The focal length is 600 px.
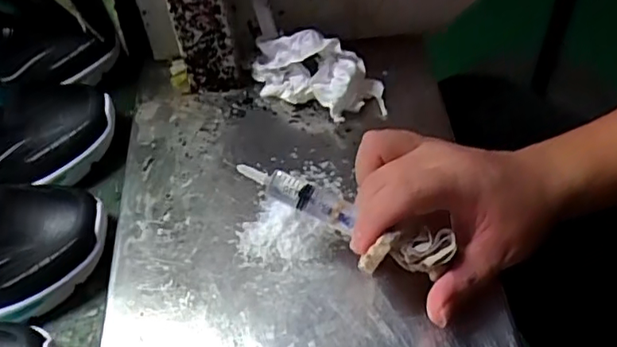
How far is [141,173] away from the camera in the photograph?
42.7 centimetres

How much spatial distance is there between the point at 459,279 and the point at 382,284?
0.050 m

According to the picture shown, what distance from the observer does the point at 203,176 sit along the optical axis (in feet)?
1.379

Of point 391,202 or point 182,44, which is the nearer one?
point 391,202

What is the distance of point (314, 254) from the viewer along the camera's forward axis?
374 mm

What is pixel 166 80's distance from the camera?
48.6 centimetres

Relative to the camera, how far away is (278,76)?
457mm

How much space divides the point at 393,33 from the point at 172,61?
18.5 cm

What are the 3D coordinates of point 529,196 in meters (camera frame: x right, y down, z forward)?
(0.123, 0.013, 0.334)

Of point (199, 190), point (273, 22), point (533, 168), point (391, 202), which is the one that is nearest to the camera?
point (391, 202)

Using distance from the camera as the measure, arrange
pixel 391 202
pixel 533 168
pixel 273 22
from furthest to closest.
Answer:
pixel 273 22, pixel 533 168, pixel 391 202

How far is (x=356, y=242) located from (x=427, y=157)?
0.214 ft

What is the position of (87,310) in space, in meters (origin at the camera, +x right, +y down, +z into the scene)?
(-0.145, 0.090, 0.394)

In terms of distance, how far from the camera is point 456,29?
0.485m

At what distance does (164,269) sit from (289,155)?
0.117 metres

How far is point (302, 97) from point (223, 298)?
167 millimetres

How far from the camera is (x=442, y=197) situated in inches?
12.56

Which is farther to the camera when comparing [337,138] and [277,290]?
[337,138]

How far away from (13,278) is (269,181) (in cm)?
17.7

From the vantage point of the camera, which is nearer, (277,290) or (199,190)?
(277,290)

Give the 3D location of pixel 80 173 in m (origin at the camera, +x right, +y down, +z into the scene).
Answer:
(-0.174, 0.000, 0.459)

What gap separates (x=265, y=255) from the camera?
0.375 meters

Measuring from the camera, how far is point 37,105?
17.55 inches
